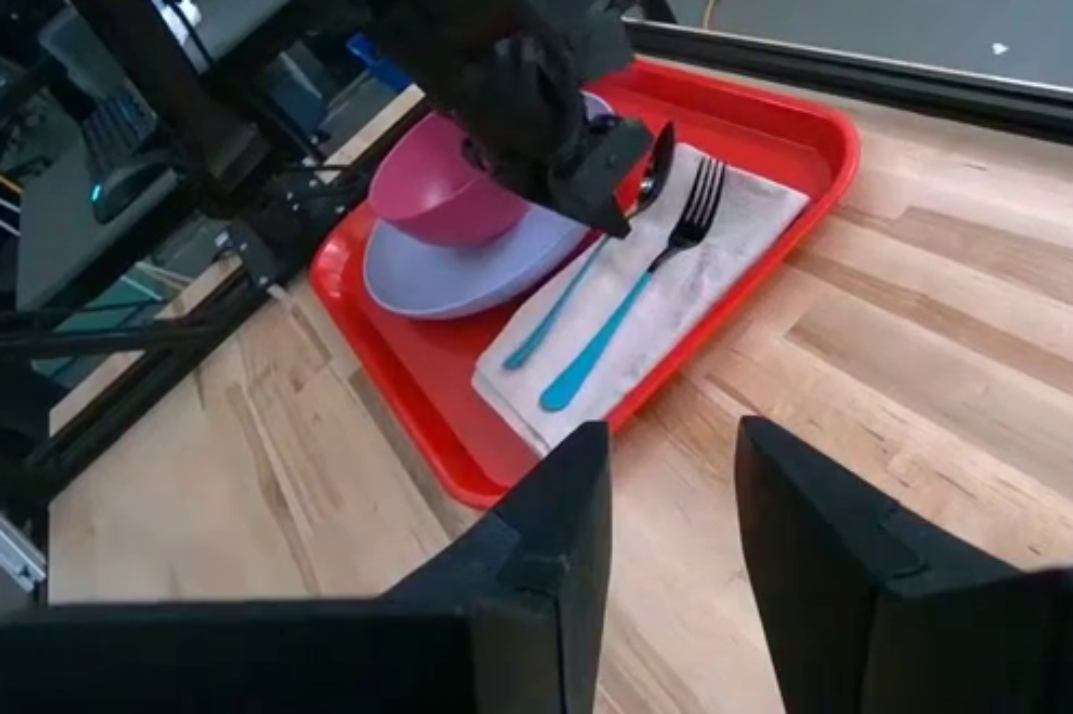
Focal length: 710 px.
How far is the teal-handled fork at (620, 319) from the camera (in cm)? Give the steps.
Actual size ≈ 20.0 cm
Opposite edges: (559, 409), (724, 168)
Size in the image = √((724 − 559)² + (409 − 168)²) = 292 px
Distance = focal length × actual size ÷ size in the image = 710 × 20.0 ÷ 292 = 48.6 cm
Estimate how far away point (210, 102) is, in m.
0.609
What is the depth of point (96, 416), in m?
0.713
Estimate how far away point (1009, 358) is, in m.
0.342
